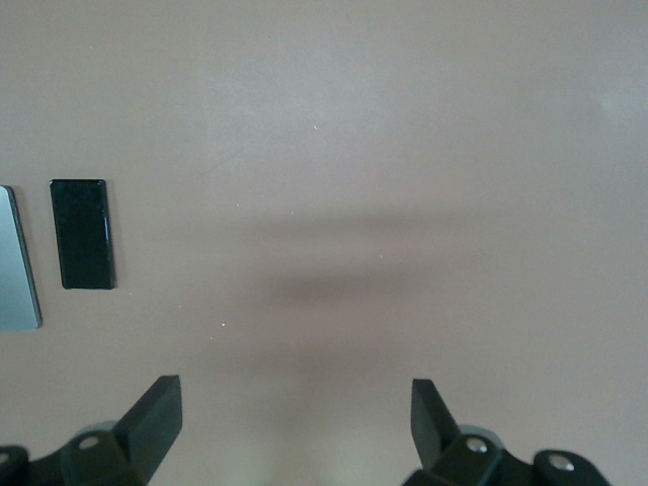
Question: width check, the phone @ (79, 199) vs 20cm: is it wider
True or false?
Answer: False

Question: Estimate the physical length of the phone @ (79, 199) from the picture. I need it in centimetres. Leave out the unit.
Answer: 15.7

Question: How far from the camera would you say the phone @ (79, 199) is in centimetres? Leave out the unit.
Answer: 54.0

